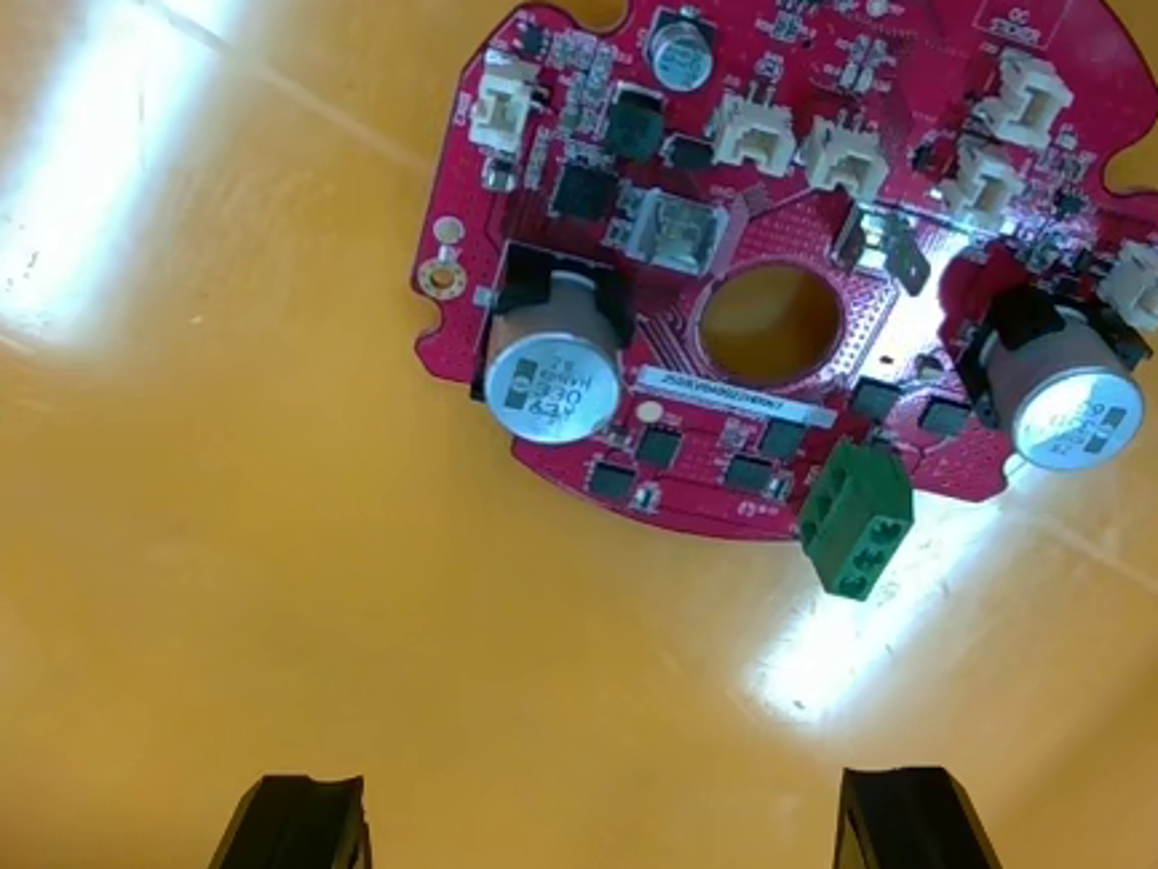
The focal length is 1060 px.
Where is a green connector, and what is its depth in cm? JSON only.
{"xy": [854, 514], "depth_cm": 13.9}
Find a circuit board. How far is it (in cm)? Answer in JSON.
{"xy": [923, 116], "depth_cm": 12.1}
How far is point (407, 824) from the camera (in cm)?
17.8
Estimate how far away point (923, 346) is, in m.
0.138
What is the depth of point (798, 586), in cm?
16.3
